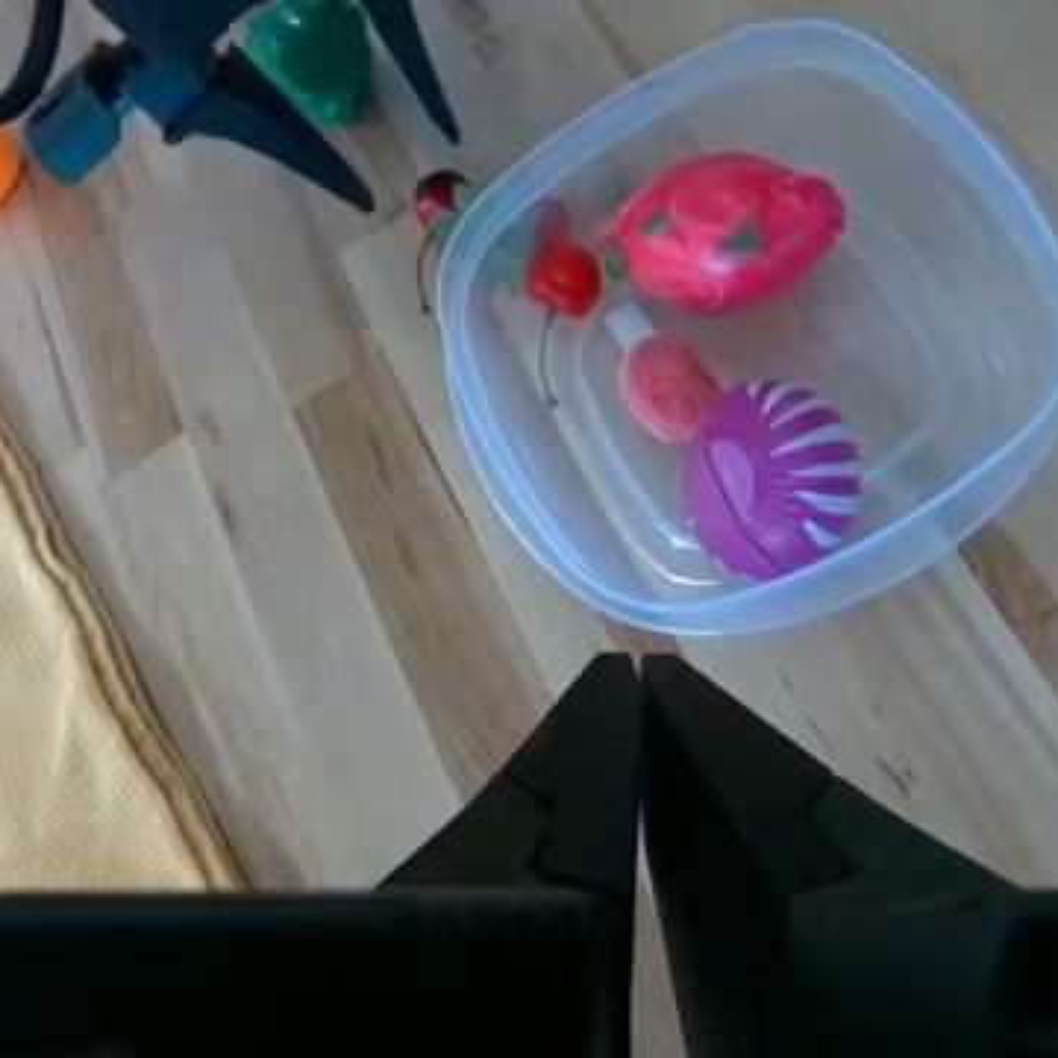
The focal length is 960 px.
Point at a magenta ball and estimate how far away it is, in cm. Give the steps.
Location: (771, 474)
Opposite edges: (774, 383), (774, 577)
Size in the image = 577 − 383 = 194 px
Actual size ≈ 5.6 cm
Depth = focal length × actual size / size in the image = 960 × 5.6 / 194 = 27.7 cm
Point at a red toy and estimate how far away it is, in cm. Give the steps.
Location: (730, 221)
Opposite edges: (630, 275), (822, 180)
Size in the image = √((822 − 630)² + (275 − 180)²) = 214 px
Actual size ≈ 6.1 cm
Depth = focal length × actual size / size in the image = 960 × 6.1 / 214 = 27.4 cm
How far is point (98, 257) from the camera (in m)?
0.37
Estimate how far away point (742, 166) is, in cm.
27.7
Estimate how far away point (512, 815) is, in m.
0.07
